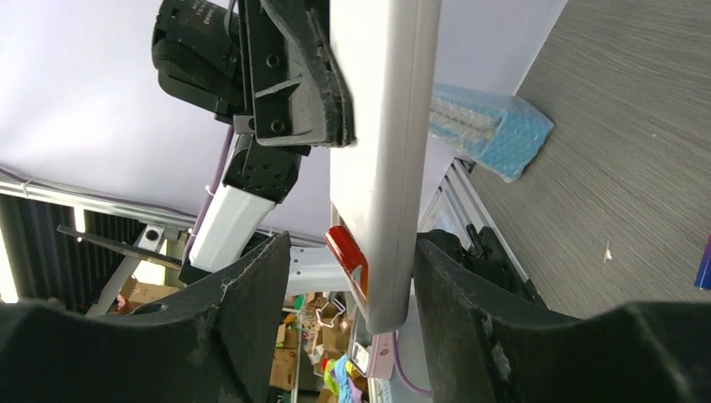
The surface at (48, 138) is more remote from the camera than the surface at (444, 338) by 58.7 cm.
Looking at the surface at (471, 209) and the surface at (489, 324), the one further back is the surface at (471, 209).
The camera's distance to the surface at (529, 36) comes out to 61.3 cm.
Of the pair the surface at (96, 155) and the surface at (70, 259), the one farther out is the surface at (70, 259).
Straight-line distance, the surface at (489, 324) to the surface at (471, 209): 61.5 cm.
